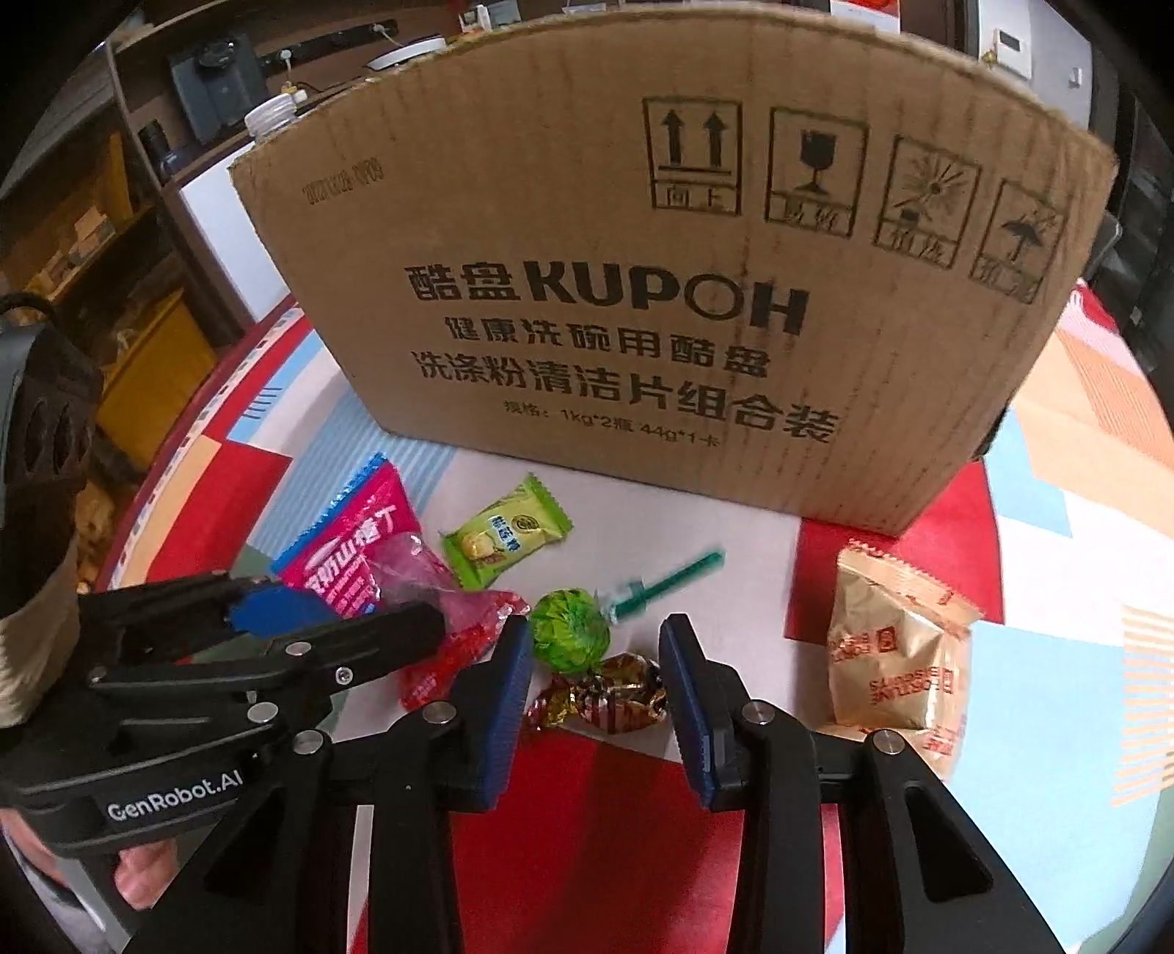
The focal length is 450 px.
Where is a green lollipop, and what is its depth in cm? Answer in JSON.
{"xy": [569, 627], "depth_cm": 12.5}
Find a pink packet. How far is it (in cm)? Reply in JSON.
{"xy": [323, 561], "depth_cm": 12.1}
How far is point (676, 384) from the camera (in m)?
0.116
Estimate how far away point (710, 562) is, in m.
0.151
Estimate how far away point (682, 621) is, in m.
0.117
